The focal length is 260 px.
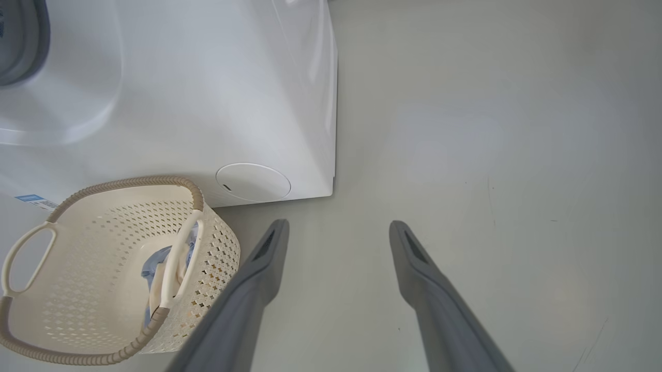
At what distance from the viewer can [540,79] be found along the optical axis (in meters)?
0.438

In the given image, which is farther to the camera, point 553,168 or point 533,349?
point 553,168

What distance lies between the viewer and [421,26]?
599 millimetres

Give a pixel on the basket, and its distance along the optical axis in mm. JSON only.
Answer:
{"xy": [92, 289], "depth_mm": 392}

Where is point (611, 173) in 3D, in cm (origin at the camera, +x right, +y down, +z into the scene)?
(38.5, -1.4, 32.9)

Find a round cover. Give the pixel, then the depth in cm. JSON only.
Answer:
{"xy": [253, 182], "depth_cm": 36.2}

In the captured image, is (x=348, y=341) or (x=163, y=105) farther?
(x=348, y=341)

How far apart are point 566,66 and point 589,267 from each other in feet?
1.216

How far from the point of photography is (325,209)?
40.9 centimetres

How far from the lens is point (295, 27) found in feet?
0.888

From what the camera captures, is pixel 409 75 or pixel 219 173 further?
pixel 409 75

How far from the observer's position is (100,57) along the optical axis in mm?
216

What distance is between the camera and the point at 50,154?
31.0cm

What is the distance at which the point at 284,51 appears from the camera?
0.753ft

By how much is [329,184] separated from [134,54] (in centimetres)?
25.7

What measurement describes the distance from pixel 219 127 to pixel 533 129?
458 mm

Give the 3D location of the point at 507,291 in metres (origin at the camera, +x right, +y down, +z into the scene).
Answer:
(0.209, 0.128, 0.293)

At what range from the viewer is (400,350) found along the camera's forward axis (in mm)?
289

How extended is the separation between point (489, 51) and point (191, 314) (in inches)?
26.34
